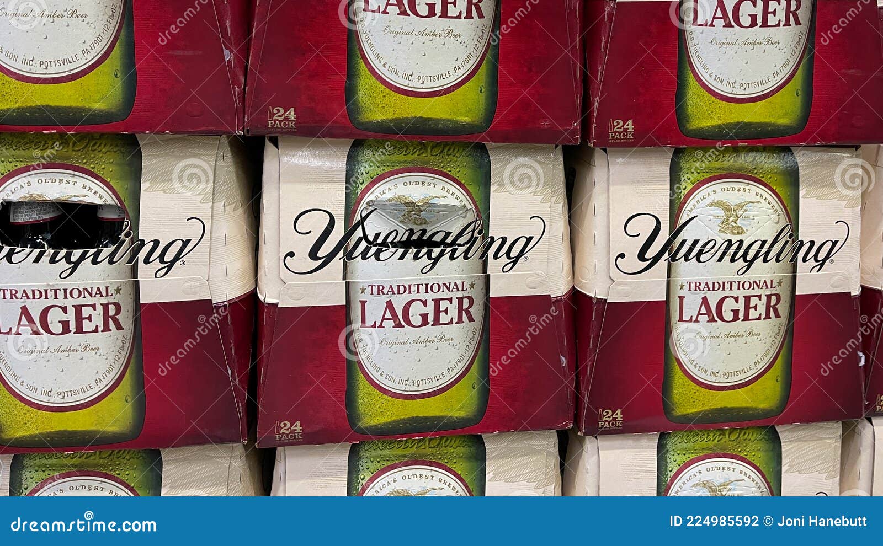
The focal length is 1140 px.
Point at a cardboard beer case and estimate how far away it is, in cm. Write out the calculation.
Pixel: (411, 290)
Endpoints: (260, 316), (570, 264)
Apparent size = √((570 - 260)² + (316 - 264)²) = 314 px
True size ≈ 26.0 cm
Distance = focal length · true size / apparent size = 1140 · 26.0 / 314 = 94.4 cm
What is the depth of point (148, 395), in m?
0.931
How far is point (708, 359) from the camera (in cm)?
97.5
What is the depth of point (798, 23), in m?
0.923
